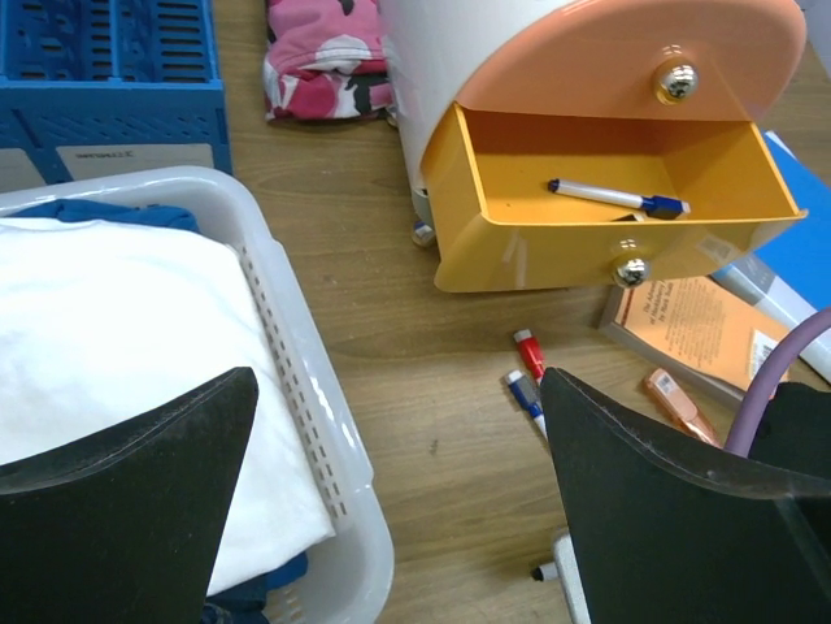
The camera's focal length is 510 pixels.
The red marker at [526, 343], as compared with the blue-capped marker at [658, 207], is found further to the left in the image.
If the robot picked up the cloth at [325, 65], it would carry it to the red marker at [526, 343] by moving it to the right in the frame.
Considering only the image's vertical axis, the way the cloth at [325, 65] lies from the red marker at [526, 343] is up.
